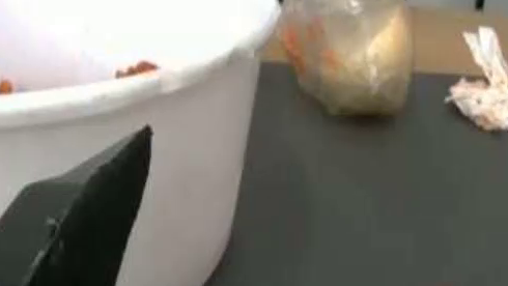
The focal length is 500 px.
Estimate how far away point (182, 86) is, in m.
0.149
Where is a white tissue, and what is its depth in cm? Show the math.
Position in the image: (485, 98)
Endpoints: (476, 124), (498, 39)
Span in pixels = sqrt((498 - 476)**2 + (124 - 39)**2) = 88 px
Real span ~ 7.6 cm
Depth = focal length * real span / span in pixels = 500 * 7.6 / 88 = 43.2 cm
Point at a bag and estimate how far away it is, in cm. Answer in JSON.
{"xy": [343, 26], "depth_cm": 35.8}
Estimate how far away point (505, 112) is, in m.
0.398
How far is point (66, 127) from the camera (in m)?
0.127
